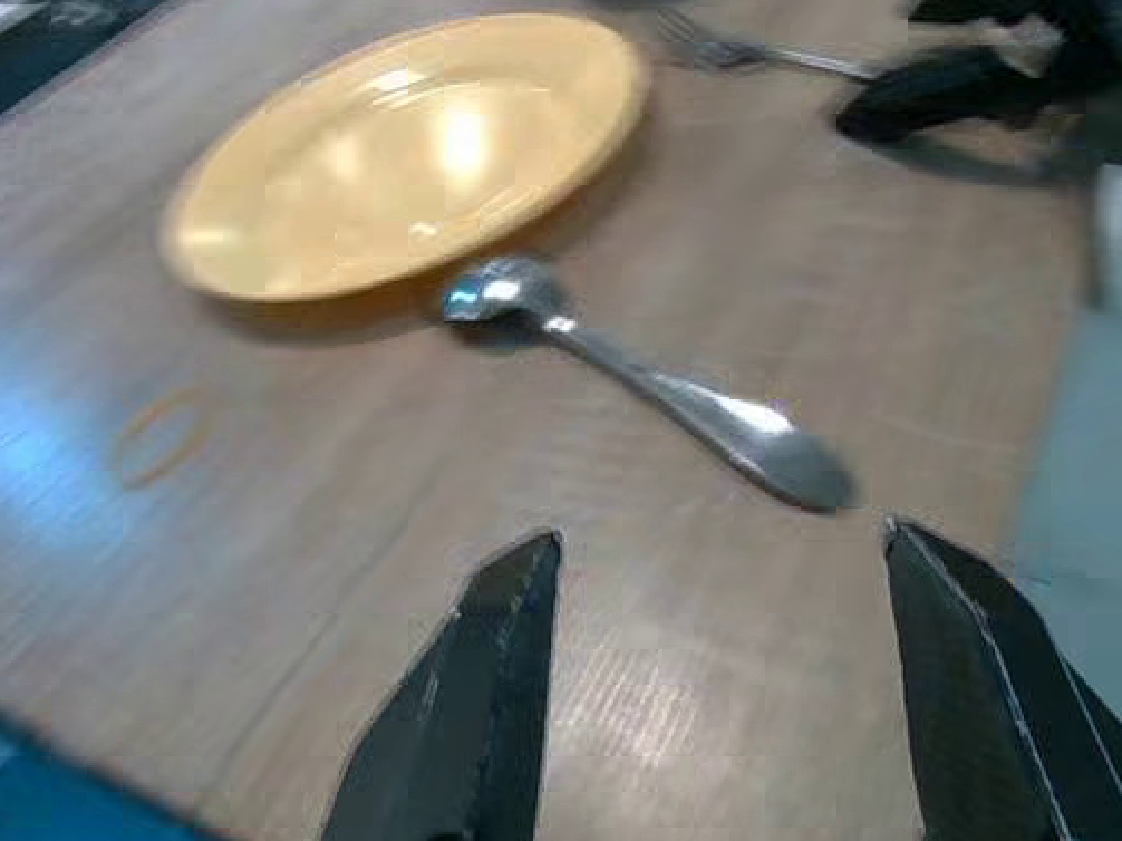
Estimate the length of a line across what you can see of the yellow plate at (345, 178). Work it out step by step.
True span ~ 21.6 cm
Edge pixels: (165, 251), (641, 61)
Apparent span = sqrt((641 - 165)**2 + (251 - 61)**2) = 513 px
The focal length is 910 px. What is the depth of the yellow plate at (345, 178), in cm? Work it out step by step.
Depth = focal length * true span / apparent span = 910 * 21.6 / 513 = 38.3 cm
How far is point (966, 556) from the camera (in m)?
0.092
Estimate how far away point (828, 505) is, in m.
0.229
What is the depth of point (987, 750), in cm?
7.6
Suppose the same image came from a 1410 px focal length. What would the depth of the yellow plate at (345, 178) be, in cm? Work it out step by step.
Depth = focal length * true span / apparent span = 1410 * 21.6 / 513 = 59.4 cm
